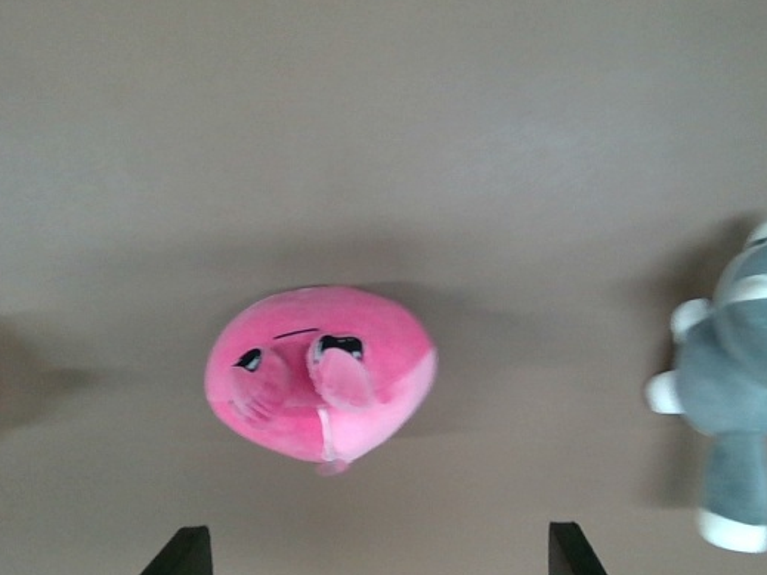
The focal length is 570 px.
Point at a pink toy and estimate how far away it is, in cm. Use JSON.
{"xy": [318, 371], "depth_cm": 37.3}
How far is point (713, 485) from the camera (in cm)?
47.0
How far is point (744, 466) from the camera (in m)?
0.46
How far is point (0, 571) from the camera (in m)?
0.63
